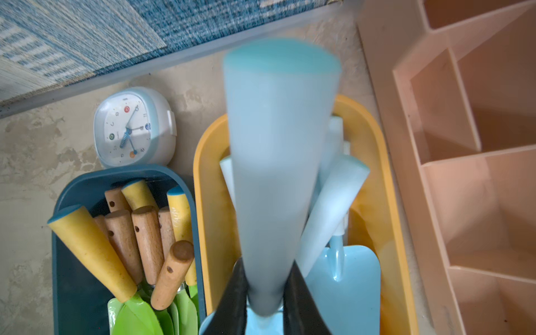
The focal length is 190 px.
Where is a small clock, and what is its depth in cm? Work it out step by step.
Position in the image: (134, 126)
Edges: (93, 128), (175, 125)
Apparent size = sqrt((175 - 93)**2 + (128 - 125)**2) = 82 px
Real size ~ 10.3 cm
Depth = focal length * real size / apparent size = 190 * 10.3 / 82 = 23.9 cm
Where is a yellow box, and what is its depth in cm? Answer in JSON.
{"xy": [375, 231], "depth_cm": 17.4}
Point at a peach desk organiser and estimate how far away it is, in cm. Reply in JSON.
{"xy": [451, 52], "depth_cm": 14.3}
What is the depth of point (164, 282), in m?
0.18
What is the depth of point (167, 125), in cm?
23.0
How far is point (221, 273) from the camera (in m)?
0.19
